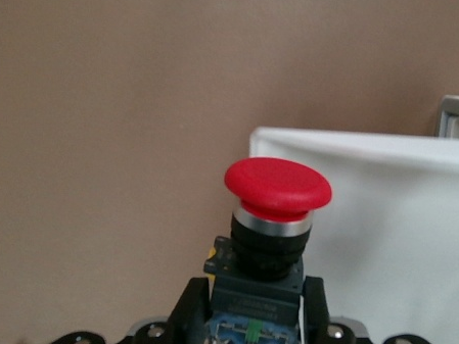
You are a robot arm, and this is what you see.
Query: How wide must the gripper open to fit around the red cap? Use cm.
Result: 4cm
Query: What's the depth to the red cap? Use cm.
Result: 14cm
